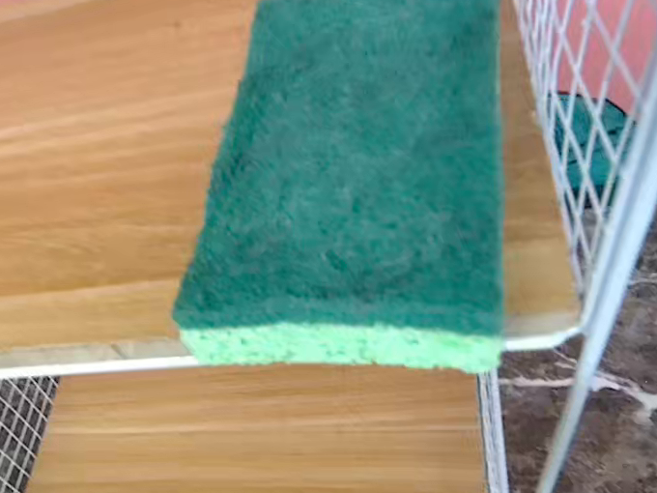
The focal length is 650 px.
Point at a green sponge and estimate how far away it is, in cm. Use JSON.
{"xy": [347, 264], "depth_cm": 13.3}
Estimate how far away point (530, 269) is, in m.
0.146
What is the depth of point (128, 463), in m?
0.425
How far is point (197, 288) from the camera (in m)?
0.142
